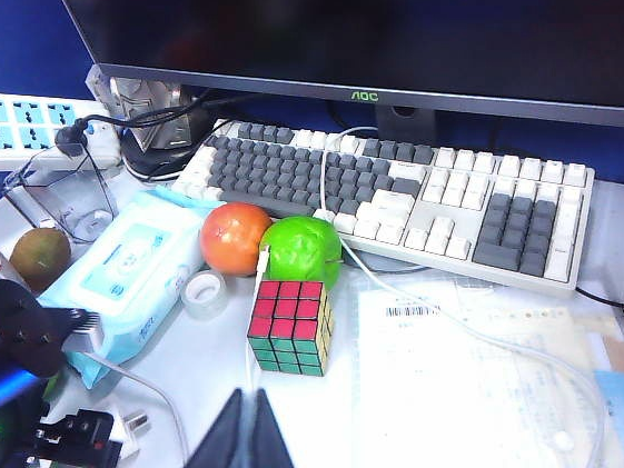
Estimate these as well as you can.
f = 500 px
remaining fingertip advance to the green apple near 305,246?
12 inches.
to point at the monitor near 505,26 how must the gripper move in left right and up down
Right by 6 inches, up by 0 inches.
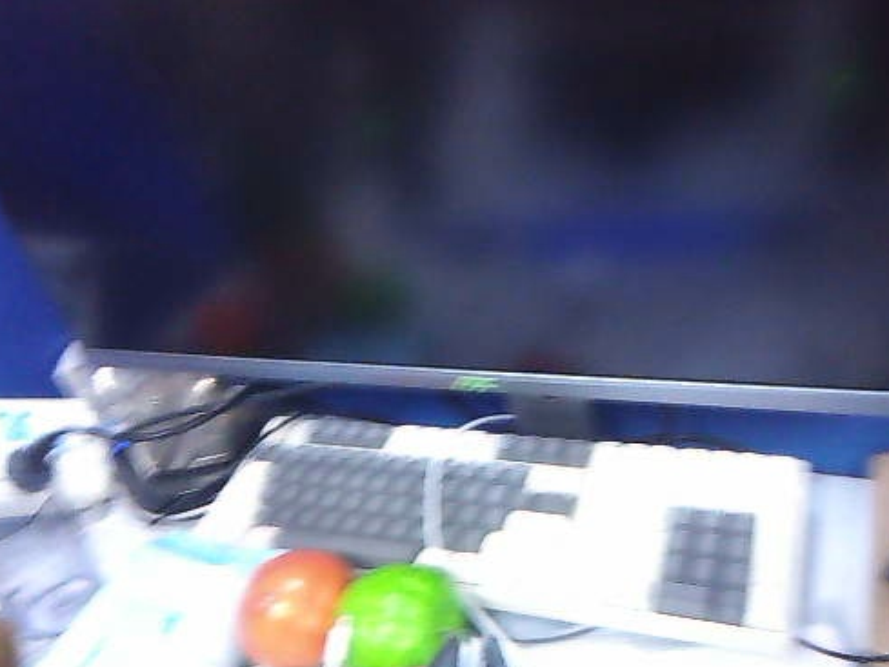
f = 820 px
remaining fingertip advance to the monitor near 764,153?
12 inches.
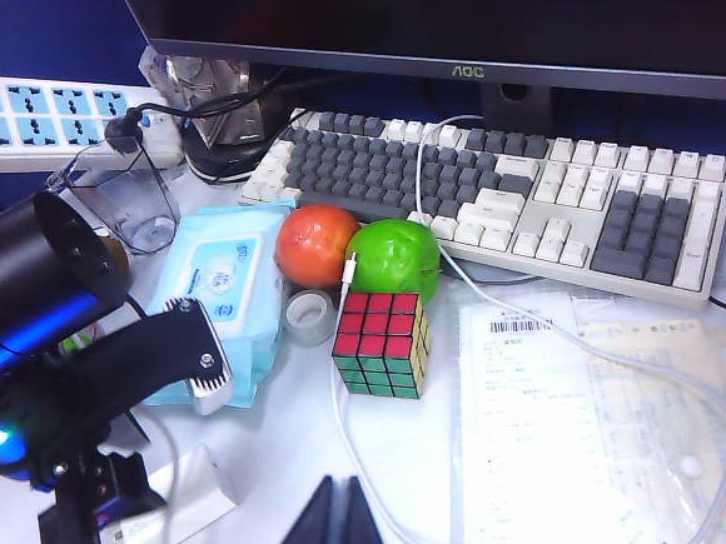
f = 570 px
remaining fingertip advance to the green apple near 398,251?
13 inches.
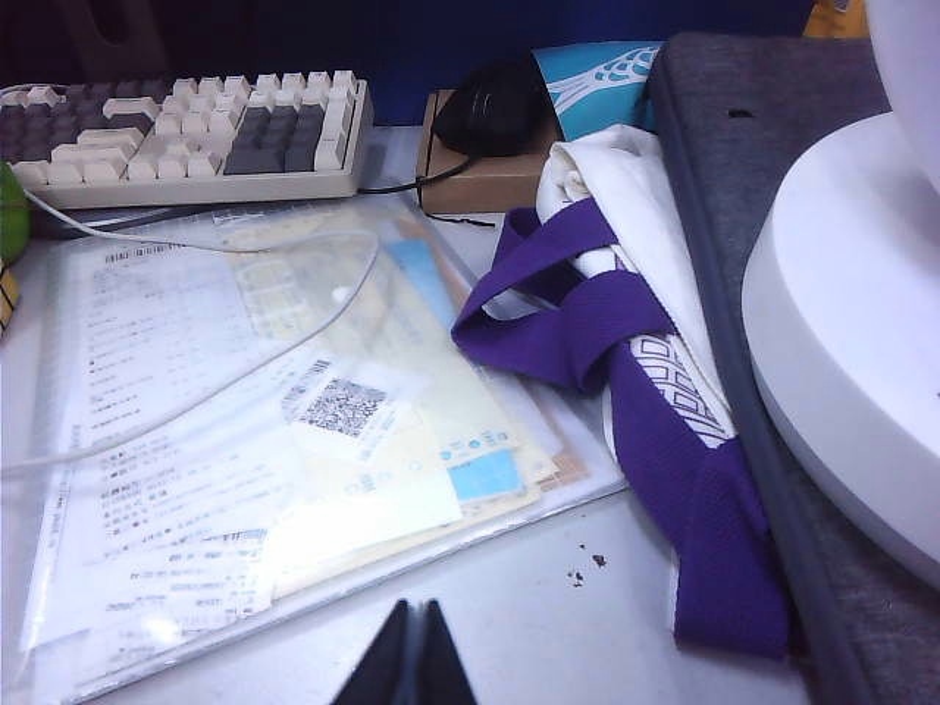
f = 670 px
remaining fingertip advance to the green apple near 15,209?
13 inches.
